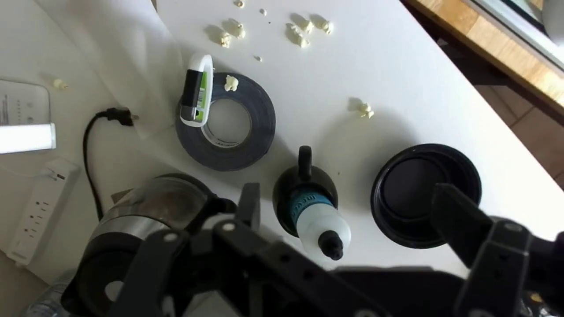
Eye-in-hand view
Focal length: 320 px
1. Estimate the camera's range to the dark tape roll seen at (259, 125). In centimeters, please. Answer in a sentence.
The dark tape roll seen at (259, 125) is at a depth of 50.0 centimeters.
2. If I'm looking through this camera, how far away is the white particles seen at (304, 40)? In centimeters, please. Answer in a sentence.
The white particles seen at (304, 40) lies at roughly 50.9 centimeters from the camera.
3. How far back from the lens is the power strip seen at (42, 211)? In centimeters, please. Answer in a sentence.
The power strip seen at (42, 211) has a depth from the camera of 54.6 centimeters.
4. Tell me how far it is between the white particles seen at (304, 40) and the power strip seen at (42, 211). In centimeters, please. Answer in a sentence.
Going straight from the white particles seen at (304, 40) to the power strip seen at (42, 211) covers 52.0 centimeters.
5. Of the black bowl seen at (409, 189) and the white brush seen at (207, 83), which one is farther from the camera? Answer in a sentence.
Comparing the white brush seen at (207, 83) with the black bowl seen at (409, 189), the object at greater depth is the black bowl.
